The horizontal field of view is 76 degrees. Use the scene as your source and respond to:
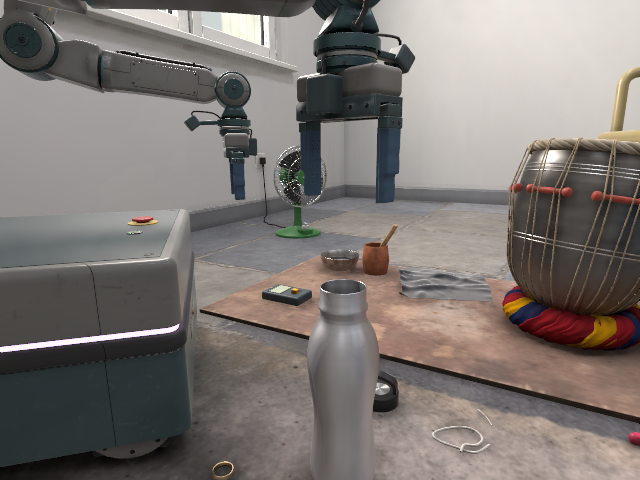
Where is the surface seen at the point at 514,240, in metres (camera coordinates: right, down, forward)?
(0.395, 0.001, 0.834)

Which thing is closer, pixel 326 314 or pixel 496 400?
pixel 326 314

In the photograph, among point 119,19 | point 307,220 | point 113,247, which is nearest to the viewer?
point 113,247

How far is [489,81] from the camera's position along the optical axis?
269.3 centimetres

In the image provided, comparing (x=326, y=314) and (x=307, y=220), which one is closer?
(x=326, y=314)

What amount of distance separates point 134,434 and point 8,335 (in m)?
0.18

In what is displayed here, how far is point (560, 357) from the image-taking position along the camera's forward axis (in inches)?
29.00

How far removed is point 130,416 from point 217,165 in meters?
1.73

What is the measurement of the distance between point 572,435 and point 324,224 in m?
1.65

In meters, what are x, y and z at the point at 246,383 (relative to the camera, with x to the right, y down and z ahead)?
(-0.122, 0.239, 0.683)

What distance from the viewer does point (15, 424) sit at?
454 millimetres

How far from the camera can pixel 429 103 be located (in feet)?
9.54

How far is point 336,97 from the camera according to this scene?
403 millimetres

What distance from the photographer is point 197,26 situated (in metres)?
1.97

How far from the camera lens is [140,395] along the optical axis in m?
0.48

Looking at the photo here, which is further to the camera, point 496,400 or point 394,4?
point 394,4

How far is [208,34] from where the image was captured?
2.03 meters

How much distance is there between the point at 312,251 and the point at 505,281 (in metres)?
0.69

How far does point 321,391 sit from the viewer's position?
425mm

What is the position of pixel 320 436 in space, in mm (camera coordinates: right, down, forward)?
(1, 214, 446)

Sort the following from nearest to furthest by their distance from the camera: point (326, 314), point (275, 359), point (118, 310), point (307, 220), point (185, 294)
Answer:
point (326, 314)
point (118, 310)
point (185, 294)
point (275, 359)
point (307, 220)

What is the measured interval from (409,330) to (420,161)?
2361 millimetres

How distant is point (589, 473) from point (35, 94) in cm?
168.9
